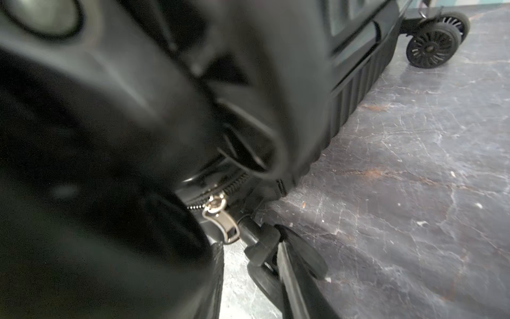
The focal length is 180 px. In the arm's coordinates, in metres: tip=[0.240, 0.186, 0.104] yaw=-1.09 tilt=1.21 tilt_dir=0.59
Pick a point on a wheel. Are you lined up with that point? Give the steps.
Wheel: pixel (434, 44)
Going straight down, the gripper lands at: (282, 286)
Error right in the image ≈ 0.242 m
Error up in the image ≈ 0.241 m
Image right, in the arm's axes = (cos(yaw), sin(yaw)) = (cos(-1.09), sin(-1.09)) = (0.462, -0.887)
Image up, in the arm's axes = (-sin(yaw), cos(yaw)) = (0.887, 0.462)
Move = error right × image right + error up × image up = 0.242 × (0.462, -0.887) + 0.241 × (0.887, 0.462) = (0.326, -0.103) m
New position = tip + move = (0.240, 0.186) + (0.326, -0.103) = (0.566, 0.083) m
Length of the move = √(0.326² + (-0.103)²) = 0.342 m
Lined up (within 0.02 m)? 0.342 ≥ 0.02, so no
